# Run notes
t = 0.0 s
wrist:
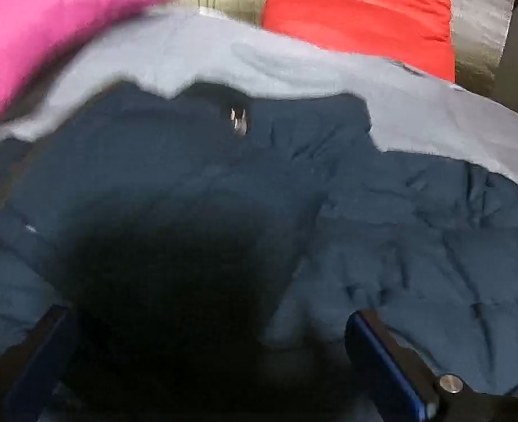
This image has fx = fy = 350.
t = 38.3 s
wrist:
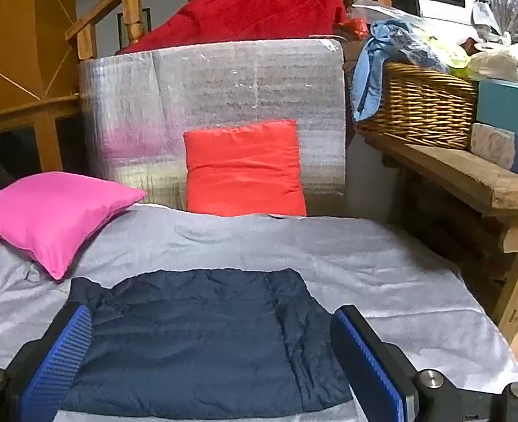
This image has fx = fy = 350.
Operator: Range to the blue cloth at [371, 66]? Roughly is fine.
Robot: 83 cm
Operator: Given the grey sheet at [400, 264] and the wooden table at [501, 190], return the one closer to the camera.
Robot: the wooden table
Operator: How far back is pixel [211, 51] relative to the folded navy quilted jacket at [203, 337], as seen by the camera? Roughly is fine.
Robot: 67 cm
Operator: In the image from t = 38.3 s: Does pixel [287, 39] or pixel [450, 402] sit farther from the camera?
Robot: pixel [287, 39]
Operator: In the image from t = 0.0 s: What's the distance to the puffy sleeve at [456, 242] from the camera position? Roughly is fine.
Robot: 20 cm
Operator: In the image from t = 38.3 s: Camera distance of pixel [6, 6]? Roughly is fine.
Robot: 84 cm
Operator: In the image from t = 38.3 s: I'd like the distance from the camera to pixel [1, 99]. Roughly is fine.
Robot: 95 cm
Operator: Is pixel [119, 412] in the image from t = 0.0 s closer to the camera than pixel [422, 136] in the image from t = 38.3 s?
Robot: yes
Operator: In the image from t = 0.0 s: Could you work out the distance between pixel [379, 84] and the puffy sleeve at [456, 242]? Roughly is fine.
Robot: 31 cm
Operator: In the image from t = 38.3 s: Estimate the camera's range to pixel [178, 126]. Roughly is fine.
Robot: 125 cm
